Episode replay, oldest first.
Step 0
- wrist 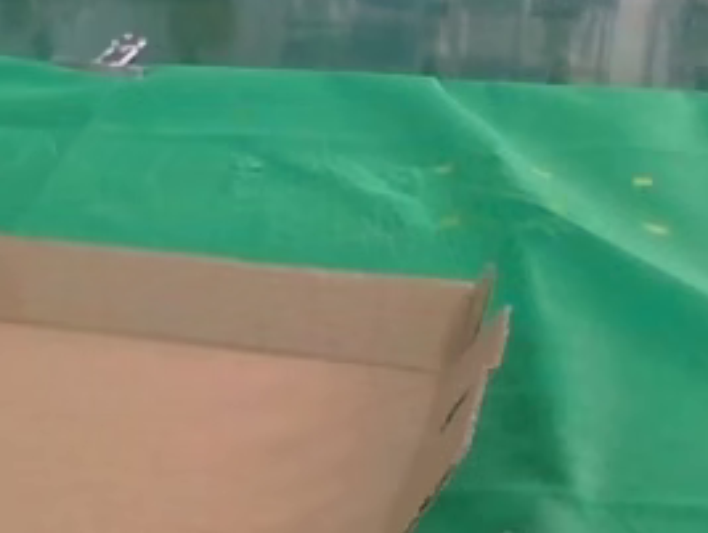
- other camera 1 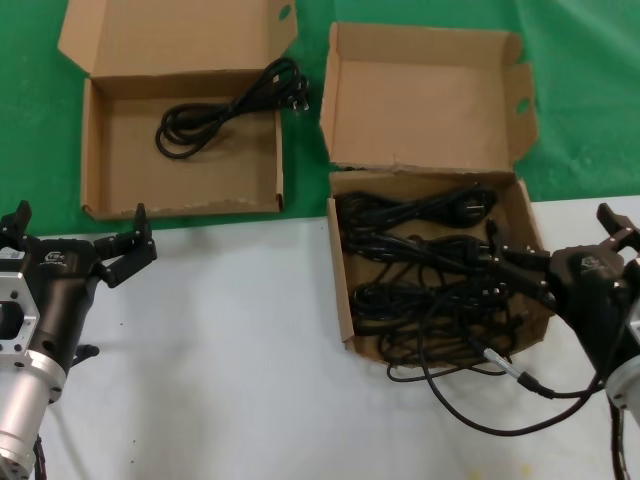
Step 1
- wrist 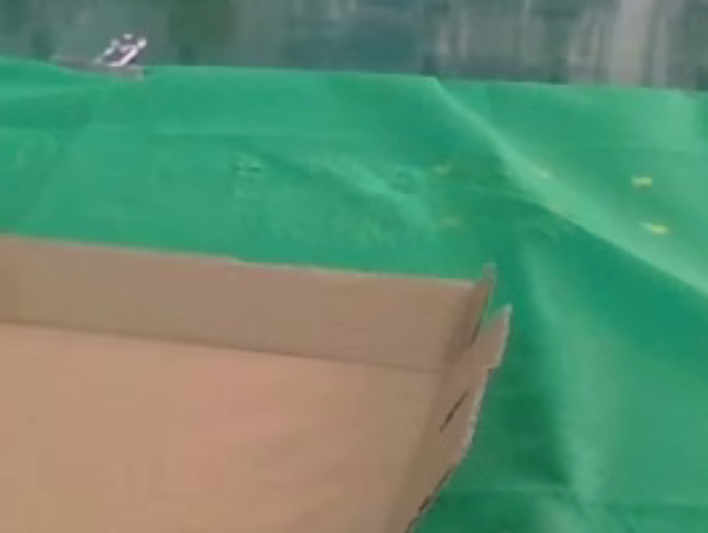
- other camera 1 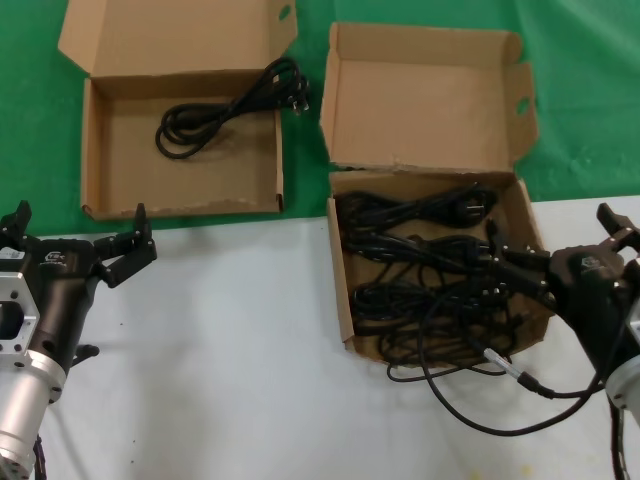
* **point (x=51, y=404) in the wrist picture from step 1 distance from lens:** 38 centimeters.
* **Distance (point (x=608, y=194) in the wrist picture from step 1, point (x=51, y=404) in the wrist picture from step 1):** 33 centimeters.
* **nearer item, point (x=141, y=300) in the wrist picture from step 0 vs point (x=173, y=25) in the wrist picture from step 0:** Point (x=141, y=300) in the wrist picture from step 0.
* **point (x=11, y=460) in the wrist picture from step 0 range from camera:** 34 centimeters.
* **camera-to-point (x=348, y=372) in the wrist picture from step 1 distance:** 41 centimeters.
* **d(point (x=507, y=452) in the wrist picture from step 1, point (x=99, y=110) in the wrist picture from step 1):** 40 centimeters.
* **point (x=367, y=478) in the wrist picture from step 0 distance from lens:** 34 centimeters.
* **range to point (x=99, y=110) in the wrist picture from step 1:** 68 centimeters.
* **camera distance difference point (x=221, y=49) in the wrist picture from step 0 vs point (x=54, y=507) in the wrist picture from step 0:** 253 centimeters.
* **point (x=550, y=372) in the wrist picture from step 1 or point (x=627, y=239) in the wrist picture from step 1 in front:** Point (x=550, y=372) in the wrist picture from step 1.
